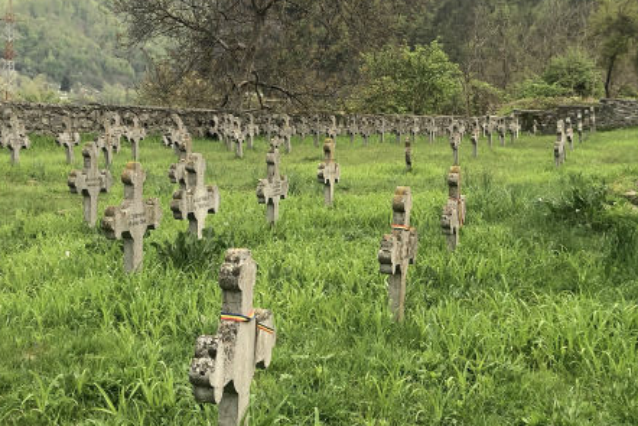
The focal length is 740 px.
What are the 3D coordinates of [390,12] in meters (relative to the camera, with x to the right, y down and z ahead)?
(2.39, -6.68, 24.77)

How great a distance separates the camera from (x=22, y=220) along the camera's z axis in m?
8.46

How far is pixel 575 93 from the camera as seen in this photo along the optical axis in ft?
119

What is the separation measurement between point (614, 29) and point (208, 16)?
1821 centimetres

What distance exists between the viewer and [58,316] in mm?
4901

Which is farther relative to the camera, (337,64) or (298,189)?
(337,64)

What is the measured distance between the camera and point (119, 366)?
159 inches

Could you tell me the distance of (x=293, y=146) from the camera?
21.5 meters

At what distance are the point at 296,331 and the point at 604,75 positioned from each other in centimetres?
3910

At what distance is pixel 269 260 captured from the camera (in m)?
6.27

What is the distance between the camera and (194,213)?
21.8 feet

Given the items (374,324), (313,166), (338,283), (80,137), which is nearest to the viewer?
(374,324)

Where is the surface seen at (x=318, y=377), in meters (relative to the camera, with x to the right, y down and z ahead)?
(0.00, 0.88, 3.96)

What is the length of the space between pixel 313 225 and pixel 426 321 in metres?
3.50

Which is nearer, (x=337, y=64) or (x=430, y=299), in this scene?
(x=430, y=299)

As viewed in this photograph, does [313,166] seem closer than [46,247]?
No

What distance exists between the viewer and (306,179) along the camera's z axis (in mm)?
12340

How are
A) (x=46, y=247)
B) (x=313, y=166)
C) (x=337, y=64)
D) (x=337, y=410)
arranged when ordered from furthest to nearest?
(x=337, y=64) > (x=313, y=166) > (x=46, y=247) > (x=337, y=410)

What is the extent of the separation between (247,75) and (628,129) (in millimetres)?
14381

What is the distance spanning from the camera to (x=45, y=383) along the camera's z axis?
3.86m

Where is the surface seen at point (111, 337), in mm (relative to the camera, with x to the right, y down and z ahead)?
(-1229, 739, 4400)

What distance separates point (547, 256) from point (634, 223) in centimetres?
160

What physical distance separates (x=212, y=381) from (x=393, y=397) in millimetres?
1220
